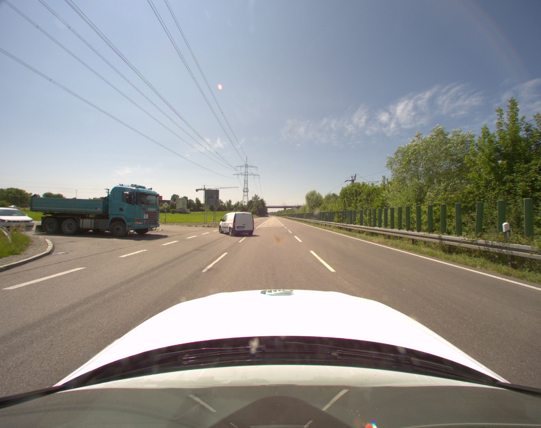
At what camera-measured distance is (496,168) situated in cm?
847

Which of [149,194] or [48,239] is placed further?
[149,194]

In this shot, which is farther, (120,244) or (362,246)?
(120,244)

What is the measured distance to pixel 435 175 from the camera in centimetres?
1271

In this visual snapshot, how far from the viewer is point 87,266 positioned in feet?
20.2

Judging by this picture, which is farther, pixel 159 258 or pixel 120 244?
pixel 120 244

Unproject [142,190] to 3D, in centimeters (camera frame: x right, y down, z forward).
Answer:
(-896, -148, 1374)

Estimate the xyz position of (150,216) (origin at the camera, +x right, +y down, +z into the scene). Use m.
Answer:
(-8.72, 0.25, 14.21)

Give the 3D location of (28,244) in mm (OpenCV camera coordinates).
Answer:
(-10999, 1414, 9062)

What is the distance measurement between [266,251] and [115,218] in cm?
1160

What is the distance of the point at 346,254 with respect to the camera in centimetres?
772

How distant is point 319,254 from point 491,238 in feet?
16.6

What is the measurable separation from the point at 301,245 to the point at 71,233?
15130 mm

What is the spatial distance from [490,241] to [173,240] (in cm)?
1424

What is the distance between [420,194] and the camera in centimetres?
1269

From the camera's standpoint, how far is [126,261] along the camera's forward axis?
6816 mm

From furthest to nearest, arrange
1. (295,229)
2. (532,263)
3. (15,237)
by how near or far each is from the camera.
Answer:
(295,229) → (15,237) → (532,263)

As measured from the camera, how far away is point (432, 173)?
12.2 m

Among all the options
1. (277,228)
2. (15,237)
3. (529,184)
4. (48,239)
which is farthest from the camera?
(277,228)

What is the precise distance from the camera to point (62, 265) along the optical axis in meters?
6.38

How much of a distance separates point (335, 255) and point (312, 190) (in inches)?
1651

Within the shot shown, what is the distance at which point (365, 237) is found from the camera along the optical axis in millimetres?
12795

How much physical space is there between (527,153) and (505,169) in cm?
141
